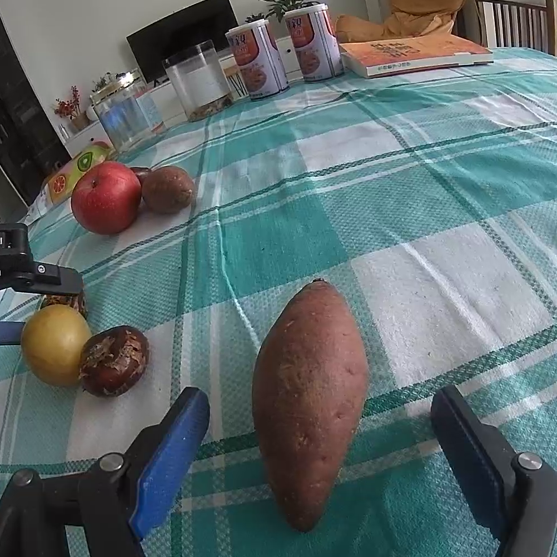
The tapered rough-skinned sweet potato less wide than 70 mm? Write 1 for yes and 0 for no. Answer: 1
